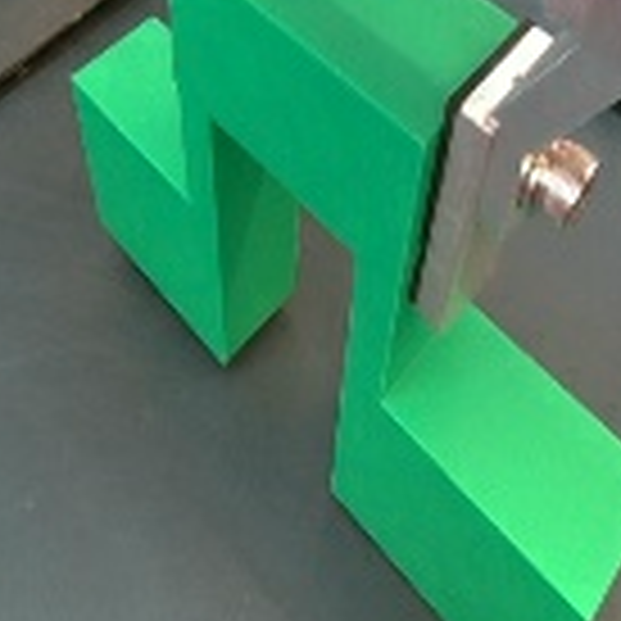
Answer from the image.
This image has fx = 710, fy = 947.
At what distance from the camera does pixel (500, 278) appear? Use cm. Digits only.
23
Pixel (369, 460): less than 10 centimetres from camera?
No
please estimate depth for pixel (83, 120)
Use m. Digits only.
0.22
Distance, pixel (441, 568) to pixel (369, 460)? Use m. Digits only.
0.03
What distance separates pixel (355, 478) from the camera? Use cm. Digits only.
19
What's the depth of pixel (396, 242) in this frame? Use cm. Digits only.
13
